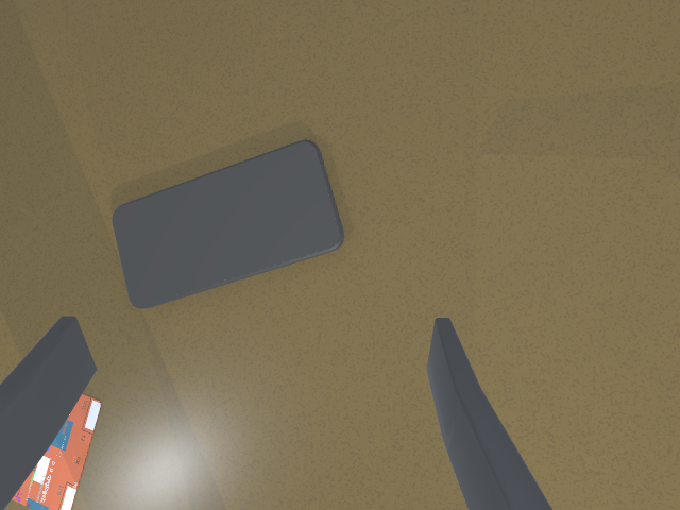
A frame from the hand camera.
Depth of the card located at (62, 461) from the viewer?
Looks like 302 millimeters.
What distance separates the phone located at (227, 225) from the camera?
Roughly 283 millimeters.
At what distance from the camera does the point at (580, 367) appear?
That's 245 millimeters.
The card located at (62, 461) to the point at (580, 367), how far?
Straight line: 338 millimeters.
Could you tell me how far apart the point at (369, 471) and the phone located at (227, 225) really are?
Roughly 174 millimeters.
